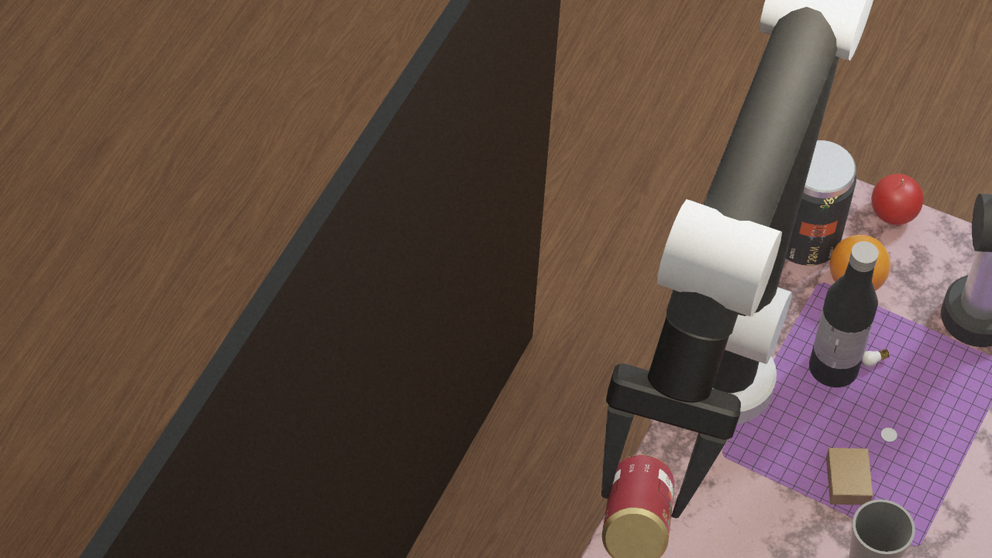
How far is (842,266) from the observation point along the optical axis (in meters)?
2.87

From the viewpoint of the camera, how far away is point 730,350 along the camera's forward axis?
8.856ft

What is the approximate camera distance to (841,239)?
293.1cm

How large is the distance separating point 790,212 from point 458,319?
71.7cm

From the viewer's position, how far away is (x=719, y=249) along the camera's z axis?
224.7 cm

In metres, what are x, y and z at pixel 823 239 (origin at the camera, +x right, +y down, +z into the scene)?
(0.396, -0.047, 2.890)

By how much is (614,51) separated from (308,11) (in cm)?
52.1

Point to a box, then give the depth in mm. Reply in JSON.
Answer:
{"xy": [849, 476], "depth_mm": 2736}

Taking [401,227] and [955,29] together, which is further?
[955,29]

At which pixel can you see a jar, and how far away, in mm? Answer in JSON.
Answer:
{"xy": [823, 205], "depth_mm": 2832}

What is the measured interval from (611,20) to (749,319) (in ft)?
4.78

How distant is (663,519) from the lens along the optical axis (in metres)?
2.35

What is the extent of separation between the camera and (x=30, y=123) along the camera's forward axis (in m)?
3.86

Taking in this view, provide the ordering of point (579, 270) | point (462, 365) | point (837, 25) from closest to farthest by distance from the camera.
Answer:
point (837, 25)
point (462, 365)
point (579, 270)

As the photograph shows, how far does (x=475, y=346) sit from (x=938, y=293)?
27.60 inches

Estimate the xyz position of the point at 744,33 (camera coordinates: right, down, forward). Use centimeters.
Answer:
(41.9, -41.4, 402.7)

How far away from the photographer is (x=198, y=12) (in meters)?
4.01

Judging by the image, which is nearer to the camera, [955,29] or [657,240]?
[657,240]

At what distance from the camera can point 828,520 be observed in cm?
272.8
